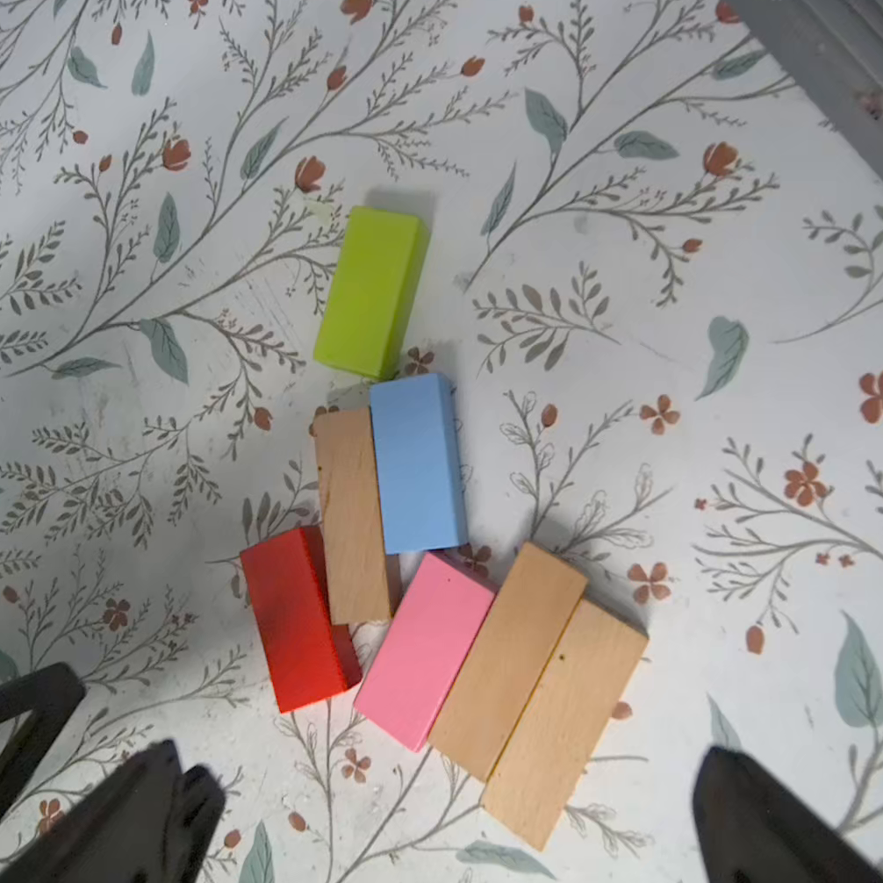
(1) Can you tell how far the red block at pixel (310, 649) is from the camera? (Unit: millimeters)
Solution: 222 mm
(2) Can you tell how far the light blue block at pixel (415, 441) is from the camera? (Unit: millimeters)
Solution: 218 mm
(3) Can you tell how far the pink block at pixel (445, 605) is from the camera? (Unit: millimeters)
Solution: 209 mm
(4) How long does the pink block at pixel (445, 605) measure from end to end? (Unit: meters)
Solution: 0.061 m
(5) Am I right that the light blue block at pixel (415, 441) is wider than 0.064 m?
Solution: no
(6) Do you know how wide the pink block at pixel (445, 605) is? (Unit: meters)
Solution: 0.028 m
